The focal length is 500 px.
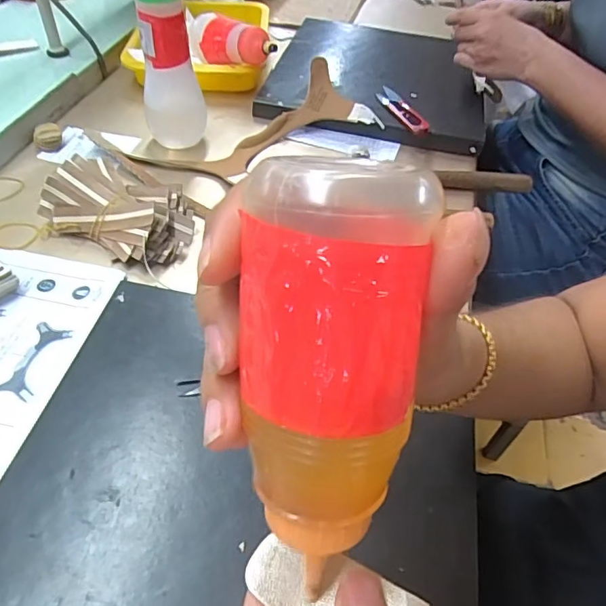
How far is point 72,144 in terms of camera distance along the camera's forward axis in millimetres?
598

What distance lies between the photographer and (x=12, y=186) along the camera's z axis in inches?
21.48

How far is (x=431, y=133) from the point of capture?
623mm

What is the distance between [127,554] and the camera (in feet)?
0.981

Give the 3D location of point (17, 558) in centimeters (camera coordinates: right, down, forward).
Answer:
(-16.7, 14.9, 29.3)

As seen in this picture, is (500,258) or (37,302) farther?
(500,258)

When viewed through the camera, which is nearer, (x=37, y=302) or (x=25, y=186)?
(x=37, y=302)

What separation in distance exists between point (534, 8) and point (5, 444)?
0.794 meters

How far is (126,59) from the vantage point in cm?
66.7

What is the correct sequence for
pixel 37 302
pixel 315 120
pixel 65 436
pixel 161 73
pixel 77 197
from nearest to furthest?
1. pixel 65 436
2. pixel 37 302
3. pixel 77 197
4. pixel 161 73
5. pixel 315 120

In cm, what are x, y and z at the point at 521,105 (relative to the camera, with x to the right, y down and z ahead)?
(46.1, -41.7, 106.0)

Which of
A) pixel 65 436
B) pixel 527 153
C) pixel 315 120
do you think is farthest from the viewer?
pixel 527 153

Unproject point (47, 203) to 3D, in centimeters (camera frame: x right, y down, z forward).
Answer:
(-25.3, -9.9, 49.6)

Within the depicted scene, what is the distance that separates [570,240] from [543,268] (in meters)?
0.049

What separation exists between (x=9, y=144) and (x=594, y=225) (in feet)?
2.405

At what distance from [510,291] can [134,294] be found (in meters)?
0.517

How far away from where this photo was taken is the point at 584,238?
67.5 cm

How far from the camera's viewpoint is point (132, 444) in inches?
13.53

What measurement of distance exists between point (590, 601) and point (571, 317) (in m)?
0.187

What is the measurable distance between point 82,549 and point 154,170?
1.334 ft

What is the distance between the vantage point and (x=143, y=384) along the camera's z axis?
373 millimetres

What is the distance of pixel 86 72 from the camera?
672mm
